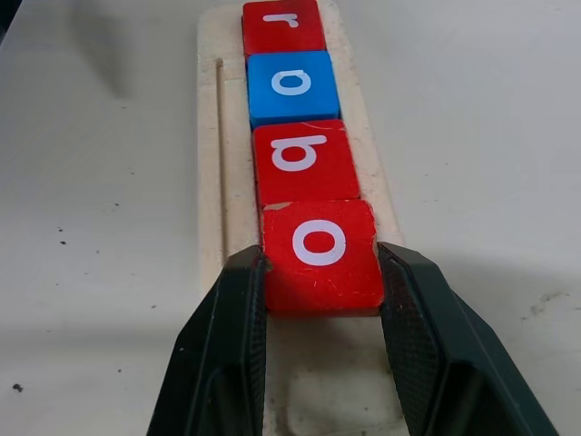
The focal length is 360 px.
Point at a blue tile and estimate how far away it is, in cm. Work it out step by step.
Position in the image: (285, 94)
Opposite edges: (249, 91), (334, 82)
Apparent size = sqrt((334 - 249)^2 + (91 - 82)^2) = 85 px
Physical size ≈ 3.1 cm
Depth = focal length * physical size / apparent size = 360 * 3.1 / 85 = 13.1 cm
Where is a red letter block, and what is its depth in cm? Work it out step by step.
Position in the image: (320, 242)
Opposite edges: (320, 202), (325, 314)
Apparent size = sqrt((325 - 320)^2 + (314 - 202)^2) = 112 px
Physical size ≈ 3.0 cm
Depth = focal length * physical size / apparent size = 360 * 3.0 / 112 = 9.6 cm
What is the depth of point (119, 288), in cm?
10.7
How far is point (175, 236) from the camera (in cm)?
11.3
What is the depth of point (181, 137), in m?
0.13
